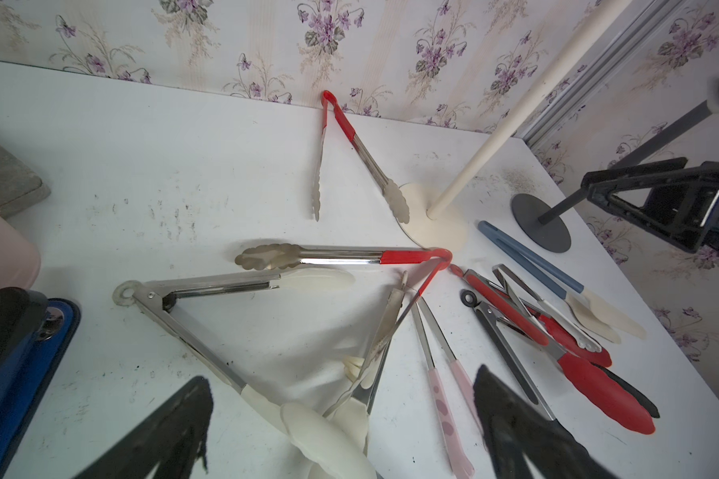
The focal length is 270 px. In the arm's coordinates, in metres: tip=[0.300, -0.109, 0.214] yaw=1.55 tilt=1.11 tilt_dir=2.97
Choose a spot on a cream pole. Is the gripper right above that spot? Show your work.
Cream pole: at (568, 52)
Going straight down, the gripper lands at: (297, 412)
Offset right in the picture ~ 0.207 m
Offset up in the picture ~ 0.267 m
Picture right, in the arm's axes = (cos(yaw), sin(yaw)) = (cos(1.55), sin(1.55)) = (0.021, 1.000)
Picture up, in the arm's axes = (-sin(yaw), cos(yaw)) = (-1.000, 0.021)
Move = offset right * picture right + offset up * picture up = 0.207 * (0.021, 1.000) + 0.267 * (-1.000, 0.021) = (-0.263, 0.213) m
Goal = tip + move = (0.300, -0.109) + (-0.263, 0.213) = (0.037, 0.104) m
Length of the move = sqrt((-0.263)**2 + 0.213**2) = 0.338 m
Lined up (within 0.02 m)? 0.338 >= 0.02, so no
